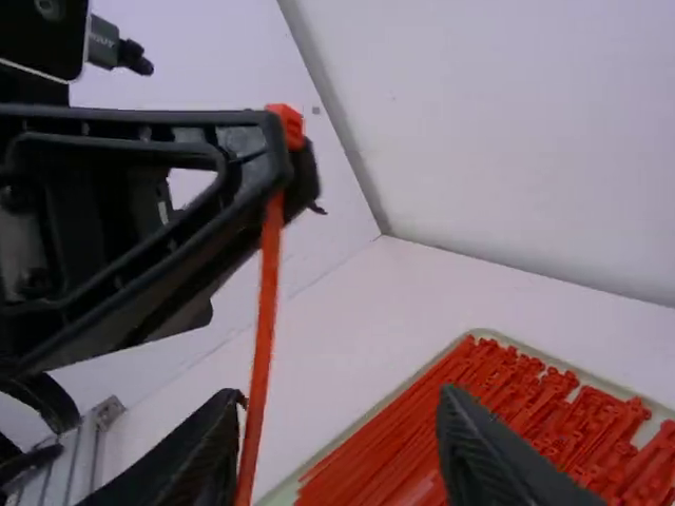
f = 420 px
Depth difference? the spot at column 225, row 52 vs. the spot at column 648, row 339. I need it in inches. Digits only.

11.6

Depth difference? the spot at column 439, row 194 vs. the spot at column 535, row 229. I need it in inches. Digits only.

5.6

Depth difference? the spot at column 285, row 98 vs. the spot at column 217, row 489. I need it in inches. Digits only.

27.6

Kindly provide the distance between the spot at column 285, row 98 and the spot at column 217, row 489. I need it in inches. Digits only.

31.0

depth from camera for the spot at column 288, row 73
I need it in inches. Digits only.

30.5

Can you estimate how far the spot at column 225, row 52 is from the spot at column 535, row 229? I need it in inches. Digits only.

23.1

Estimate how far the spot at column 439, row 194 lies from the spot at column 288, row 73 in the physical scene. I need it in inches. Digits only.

14.3

